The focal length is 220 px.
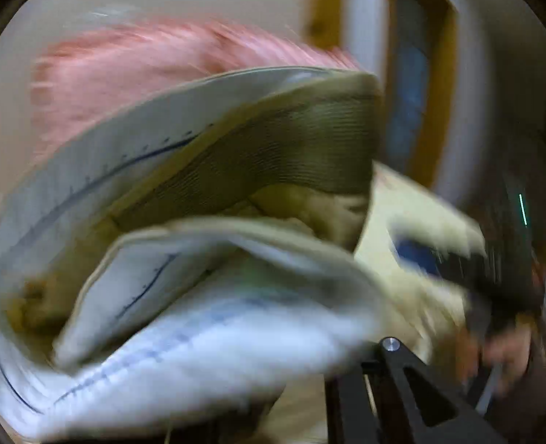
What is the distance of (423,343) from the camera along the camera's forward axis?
18.0cm

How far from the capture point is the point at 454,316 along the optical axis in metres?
0.205

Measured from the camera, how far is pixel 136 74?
1.088ft

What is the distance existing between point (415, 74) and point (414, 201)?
1279mm

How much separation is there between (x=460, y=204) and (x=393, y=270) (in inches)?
63.39

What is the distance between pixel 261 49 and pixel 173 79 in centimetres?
21.9

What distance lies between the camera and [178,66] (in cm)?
37.3

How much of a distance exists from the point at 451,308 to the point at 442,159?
5.173 feet

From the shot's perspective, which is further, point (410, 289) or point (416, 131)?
point (416, 131)

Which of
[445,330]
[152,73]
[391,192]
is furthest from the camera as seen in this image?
[391,192]

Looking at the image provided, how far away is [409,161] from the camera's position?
1.526 metres

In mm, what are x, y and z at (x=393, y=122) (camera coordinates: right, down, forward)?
(882, -736, 1365)

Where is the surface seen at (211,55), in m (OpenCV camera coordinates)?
(-0.148, -0.401, 0.419)

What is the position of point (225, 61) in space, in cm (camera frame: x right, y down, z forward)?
(-11.7, -39.6, 44.3)

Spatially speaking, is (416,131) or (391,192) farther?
(416,131)

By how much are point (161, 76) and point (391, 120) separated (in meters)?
1.525

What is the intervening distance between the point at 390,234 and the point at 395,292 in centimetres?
14.7

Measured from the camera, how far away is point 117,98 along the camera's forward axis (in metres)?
0.328

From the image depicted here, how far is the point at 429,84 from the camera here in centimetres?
106.3

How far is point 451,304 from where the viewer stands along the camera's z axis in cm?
22.3

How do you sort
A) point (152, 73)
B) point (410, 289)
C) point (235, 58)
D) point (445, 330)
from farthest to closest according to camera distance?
point (235, 58), point (152, 73), point (410, 289), point (445, 330)

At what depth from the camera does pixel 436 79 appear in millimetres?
986

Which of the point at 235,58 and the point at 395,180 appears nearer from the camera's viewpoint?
the point at 235,58
